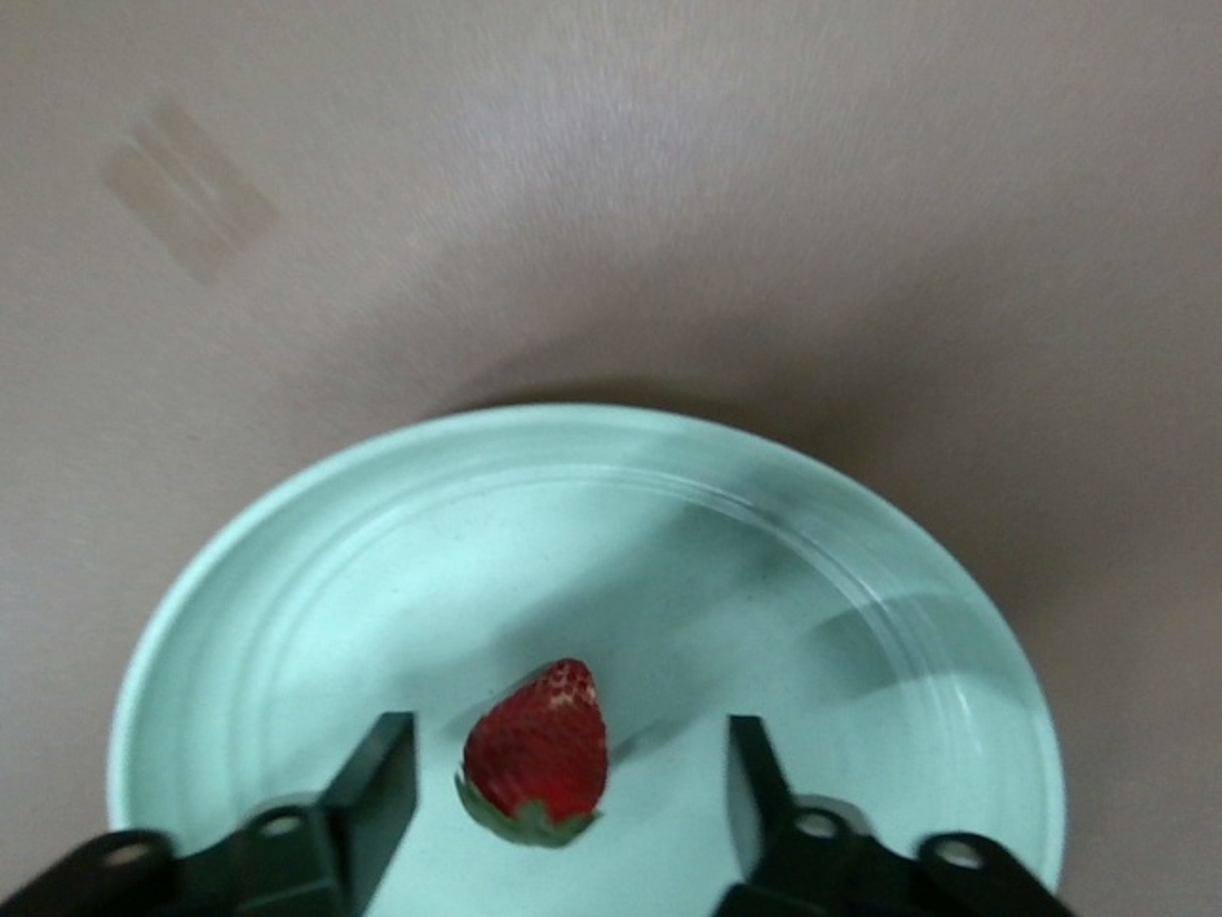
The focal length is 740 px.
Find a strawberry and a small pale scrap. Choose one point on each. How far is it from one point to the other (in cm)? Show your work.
Strawberry: pixel (531, 782), depth ≈ 14.4 cm
Small pale scrap: pixel (184, 190), depth ≈ 14.3 cm
Offset in the image plane ≈ 13.4 cm
Depth offset = 14.4 − 14.3 = 0.1 cm
Total distance = √(offset in the image plane² + depth offset²) = √(13.4² + 0.1²) = 13.4 cm
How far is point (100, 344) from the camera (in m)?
0.152
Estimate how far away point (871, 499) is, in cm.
13.2
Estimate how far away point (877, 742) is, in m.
0.164
